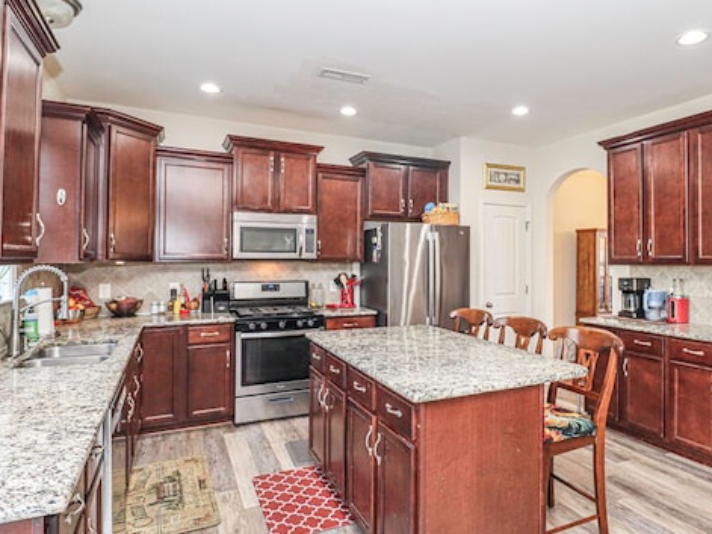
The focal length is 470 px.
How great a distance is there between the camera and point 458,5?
8.06ft

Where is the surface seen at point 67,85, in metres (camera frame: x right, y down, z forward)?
(-2.18, -1.38, 3.82)

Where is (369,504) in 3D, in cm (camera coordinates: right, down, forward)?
(7, 109, 217)

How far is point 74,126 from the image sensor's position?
307 cm

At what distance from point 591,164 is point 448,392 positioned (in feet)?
12.7

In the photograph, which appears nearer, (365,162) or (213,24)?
(213,24)

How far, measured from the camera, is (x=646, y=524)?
2397 mm

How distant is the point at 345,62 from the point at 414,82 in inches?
23.2

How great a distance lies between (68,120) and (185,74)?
86cm

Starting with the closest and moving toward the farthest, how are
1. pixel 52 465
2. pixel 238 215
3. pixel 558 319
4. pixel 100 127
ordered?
pixel 52 465 < pixel 100 127 < pixel 238 215 < pixel 558 319

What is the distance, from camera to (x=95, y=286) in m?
4.31

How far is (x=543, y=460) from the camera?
1971 mm

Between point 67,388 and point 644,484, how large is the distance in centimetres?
319

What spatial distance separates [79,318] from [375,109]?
116 inches

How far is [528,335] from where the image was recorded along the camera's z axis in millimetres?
2675

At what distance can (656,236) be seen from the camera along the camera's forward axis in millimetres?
3615

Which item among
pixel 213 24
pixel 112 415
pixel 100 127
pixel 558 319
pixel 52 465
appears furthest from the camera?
pixel 558 319

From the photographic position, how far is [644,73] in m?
3.17

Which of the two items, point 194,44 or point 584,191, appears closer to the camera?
point 194,44

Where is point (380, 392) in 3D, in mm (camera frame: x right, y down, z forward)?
(110, 545, 2052)

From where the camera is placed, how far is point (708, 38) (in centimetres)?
265

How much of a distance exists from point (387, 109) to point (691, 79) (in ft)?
7.63

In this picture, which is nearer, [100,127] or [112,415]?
[112,415]
